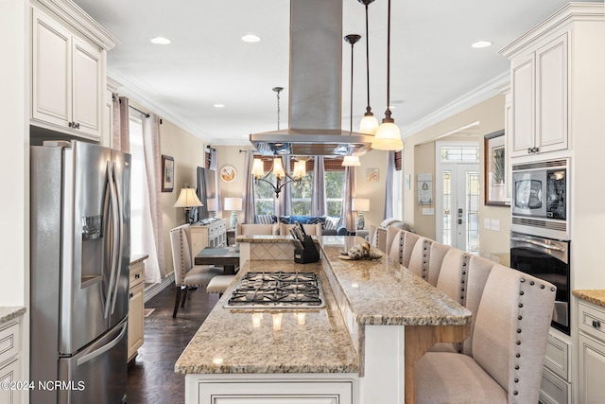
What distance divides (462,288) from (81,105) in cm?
251

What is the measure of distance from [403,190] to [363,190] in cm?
150

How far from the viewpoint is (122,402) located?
8.34 feet

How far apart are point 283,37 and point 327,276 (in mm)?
1925

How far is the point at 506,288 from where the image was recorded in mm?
1563

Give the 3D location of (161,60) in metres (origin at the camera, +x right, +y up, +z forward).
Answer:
(-1.32, 1.32, 3.67)

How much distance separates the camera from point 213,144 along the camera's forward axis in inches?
357

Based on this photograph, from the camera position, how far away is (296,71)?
241 cm

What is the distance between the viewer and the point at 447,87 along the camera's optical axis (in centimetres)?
464

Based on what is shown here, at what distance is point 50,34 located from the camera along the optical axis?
7.04ft

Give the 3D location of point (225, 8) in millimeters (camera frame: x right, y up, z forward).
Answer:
(-519, 1305, 2650)

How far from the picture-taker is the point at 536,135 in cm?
254

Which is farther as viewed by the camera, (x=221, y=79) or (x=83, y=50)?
(x=221, y=79)

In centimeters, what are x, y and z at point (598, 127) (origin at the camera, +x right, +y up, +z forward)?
(169, 43, 224)

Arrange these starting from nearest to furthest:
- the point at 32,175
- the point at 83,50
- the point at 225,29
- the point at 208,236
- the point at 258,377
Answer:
the point at 258,377 < the point at 32,175 < the point at 83,50 < the point at 225,29 < the point at 208,236

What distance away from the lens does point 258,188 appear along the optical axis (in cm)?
924

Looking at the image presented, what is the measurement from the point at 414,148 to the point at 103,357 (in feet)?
20.3

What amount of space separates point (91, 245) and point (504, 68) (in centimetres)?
396

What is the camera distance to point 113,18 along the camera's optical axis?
9.19 feet

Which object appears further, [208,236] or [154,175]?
[208,236]

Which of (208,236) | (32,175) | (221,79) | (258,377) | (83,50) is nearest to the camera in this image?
(258,377)

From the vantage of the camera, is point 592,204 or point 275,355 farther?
point 592,204

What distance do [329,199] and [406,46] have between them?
602 cm
